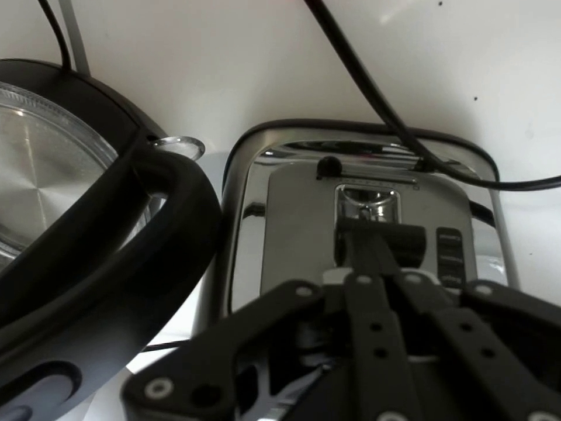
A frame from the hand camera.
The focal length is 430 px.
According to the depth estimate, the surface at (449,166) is 242 mm from the camera.
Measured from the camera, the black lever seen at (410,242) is 166 mm away.
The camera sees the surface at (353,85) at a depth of 264 mm.
